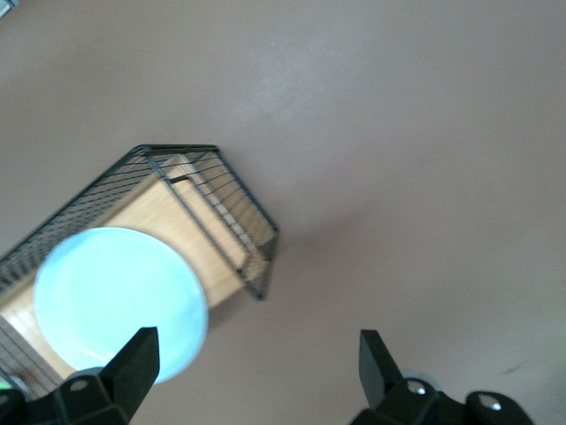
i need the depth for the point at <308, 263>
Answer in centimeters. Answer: 53.4 cm
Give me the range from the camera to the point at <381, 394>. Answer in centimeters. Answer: 11.5 cm
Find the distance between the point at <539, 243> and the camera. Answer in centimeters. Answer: 51.4 cm
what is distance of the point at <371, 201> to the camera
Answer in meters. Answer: 0.511 m
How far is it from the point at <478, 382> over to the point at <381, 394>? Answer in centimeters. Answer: 57.8 cm
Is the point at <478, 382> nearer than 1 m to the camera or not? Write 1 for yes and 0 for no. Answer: 1
